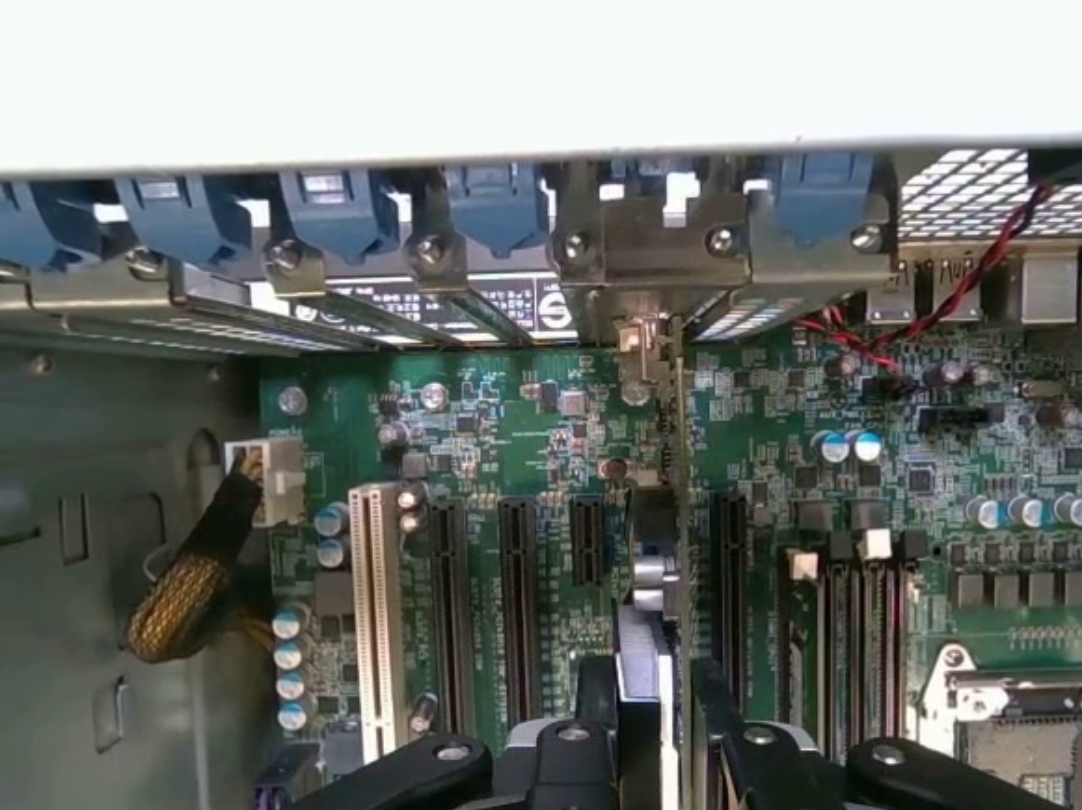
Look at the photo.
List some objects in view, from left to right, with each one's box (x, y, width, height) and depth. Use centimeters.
blue plastic clip: [0, 182, 102, 90]; 9.1 cm
blue plastic clip: [115, 175, 136, 95]; 9.1 cm
white power connector: [225, 438, 80, 91]; 19.7 cm
blue silver capacitor: [272, 601, 39, 40]; 21.1 cm
blue silver capacitor: [274, 633, 39, 37]; 21.2 cm
blue silver capacitor: [276, 665, 35, 35]; 21.2 cm
blue silver capacitor: [277, 695, 40, 37]; 21.3 cm
blue plastic clip: [279, 169, 121, 95]; 9.1 cm
blue silver capacitor: [313, 503, 37, 35]; 21.1 cm
blue silver capacitor: [317, 536, 33, 34]; 21.1 cm
white pci slot: [348, 482, 62, 281]; 20.4 cm
black expansion slot: [428, 499, 47, 235]; 21.4 cm
blue plastic clip: [445, 164, 104, 93]; 9.1 cm
black expansion slot: [499, 497, 43, 233]; 21.1 cm
black expansion slot: [570, 495, 35, 90]; 21.2 cm
black expansion slot: [711, 493, 36, 218]; 21.1 cm
blue plastic clip: [765, 153, 110, 93]; 8.9 cm
blue silver capacitor: [812, 430, 37, 36]; 20.8 cm
blue silver capacitor: [847, 430, 36, 34]; 20.6 cm

